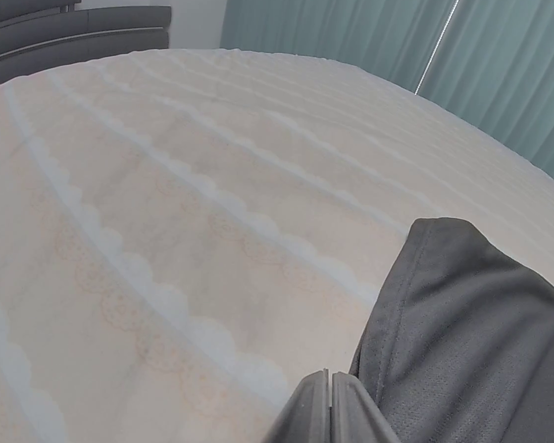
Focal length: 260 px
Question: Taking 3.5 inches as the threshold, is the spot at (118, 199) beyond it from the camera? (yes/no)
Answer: Yes.

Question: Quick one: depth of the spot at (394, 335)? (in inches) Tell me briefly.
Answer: Somewhere near 4.3 inches.

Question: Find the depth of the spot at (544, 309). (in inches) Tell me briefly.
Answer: The depth is 5.1 inches.

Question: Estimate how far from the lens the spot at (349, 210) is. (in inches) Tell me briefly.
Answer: Close to 7.8 inches.

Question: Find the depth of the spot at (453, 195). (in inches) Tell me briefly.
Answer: It's 10.4 inches away.

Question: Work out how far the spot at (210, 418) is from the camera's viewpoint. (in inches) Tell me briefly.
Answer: Around 3.3 inches.

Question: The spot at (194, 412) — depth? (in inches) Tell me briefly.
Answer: That's 3.3 inches.

